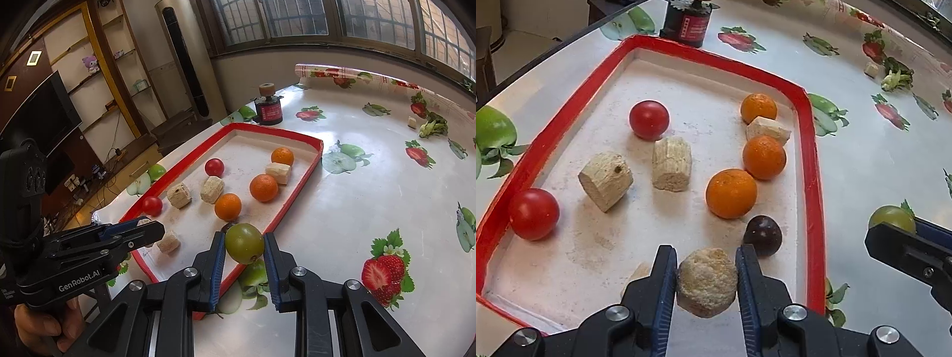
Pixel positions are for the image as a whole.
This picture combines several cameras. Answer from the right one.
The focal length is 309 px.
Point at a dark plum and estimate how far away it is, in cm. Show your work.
Pixel: (763, 235)
Edges: (747, 223), (779, 249)
Apparent span = √((779 - 747)² + (249 - 223)²) = 41 px
True span ≈ 2.8 cm
Depth = focal length × true span / apparent span = 309 × 2.8 / 41 = 21.1 cm
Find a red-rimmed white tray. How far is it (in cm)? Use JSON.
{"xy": [812, 147], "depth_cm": 26.6}
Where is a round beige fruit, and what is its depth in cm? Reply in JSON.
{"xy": [708, 281], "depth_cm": 10.9}
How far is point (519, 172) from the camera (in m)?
0.172
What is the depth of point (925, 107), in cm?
51.7
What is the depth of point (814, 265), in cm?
19.3
